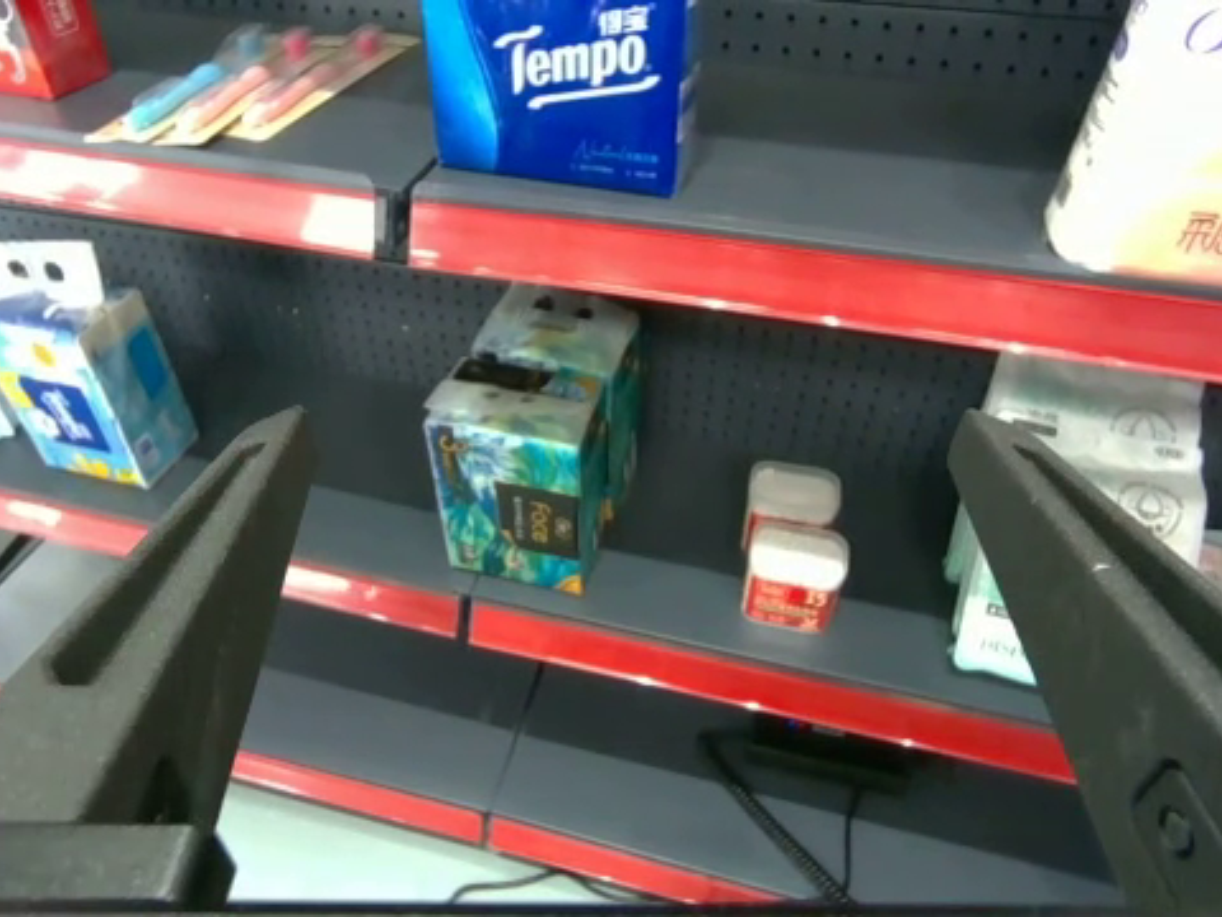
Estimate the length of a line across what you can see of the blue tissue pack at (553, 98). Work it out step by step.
Physical size ≈ 15.6 cm
Endpoints: (434, 98), (693, 98)
Size in pixels = 693 - 434 = 259 px
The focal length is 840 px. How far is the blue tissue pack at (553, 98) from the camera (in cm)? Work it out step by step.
Distance = focal length · physical size / size in pixels = 840 · 15.6 / 259 = 50.6 cm
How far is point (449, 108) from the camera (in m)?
0.51
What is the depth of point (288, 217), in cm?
52.2
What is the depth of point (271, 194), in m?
0.52
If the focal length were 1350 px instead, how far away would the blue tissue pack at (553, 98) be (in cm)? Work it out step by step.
Distance = focal length · physical size / size in pixels = 1350 · 15.6 / 259 = 81.3 cm
